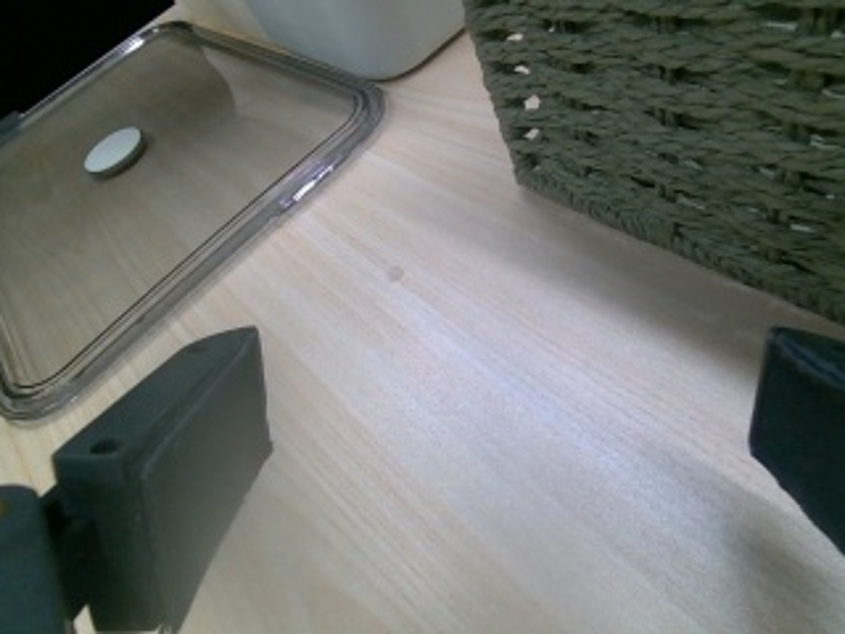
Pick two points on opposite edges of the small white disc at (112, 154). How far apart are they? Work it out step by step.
Real span: about 3.4 cm
Endpoints: (94, 173), (137, 130)
Apparent span = sqrt((137 - 94)^2 + (173 - 130)^2) = 61 px
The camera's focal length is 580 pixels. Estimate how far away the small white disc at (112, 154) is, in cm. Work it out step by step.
Distance from the camera = focal length * real span / apparent span = 580 * 3.4 / 61 = 32.3 cm
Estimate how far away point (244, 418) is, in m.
0.087
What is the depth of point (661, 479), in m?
0.128
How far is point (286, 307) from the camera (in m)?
0.204
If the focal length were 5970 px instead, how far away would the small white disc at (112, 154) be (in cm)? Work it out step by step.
Distance from the camera = focal length * real span / apparent span = 5970 * 3.4 / 61 = 332.8 cm
